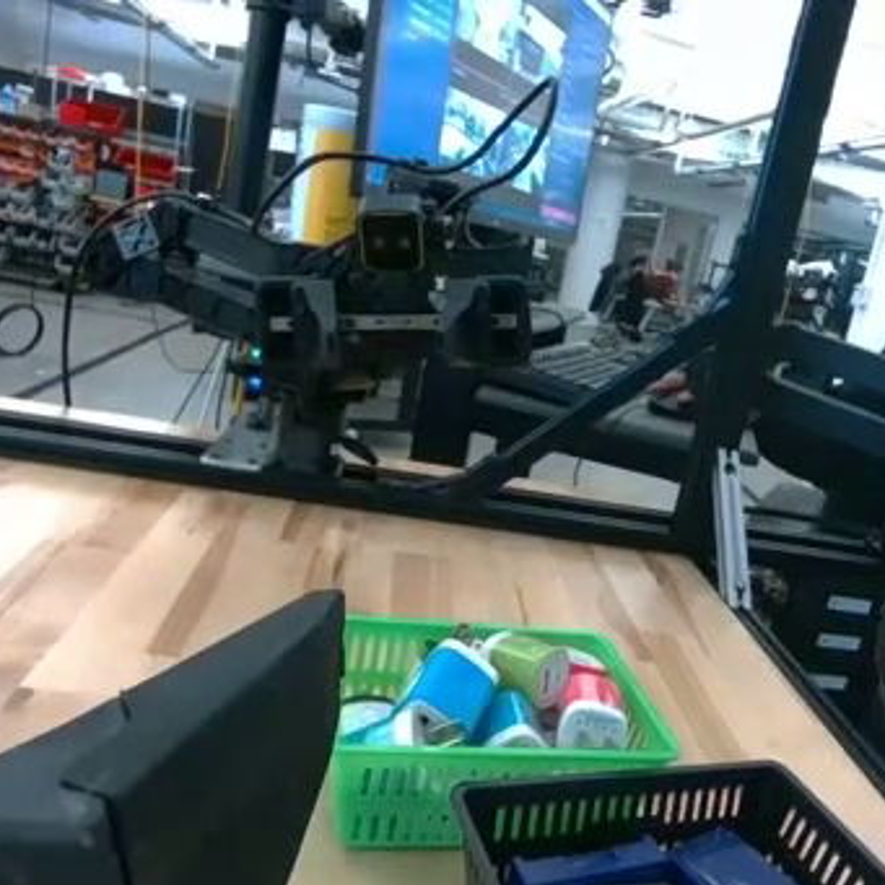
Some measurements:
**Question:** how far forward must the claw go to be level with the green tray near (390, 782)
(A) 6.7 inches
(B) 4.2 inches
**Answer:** A

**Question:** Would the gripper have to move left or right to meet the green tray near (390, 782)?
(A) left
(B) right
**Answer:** A

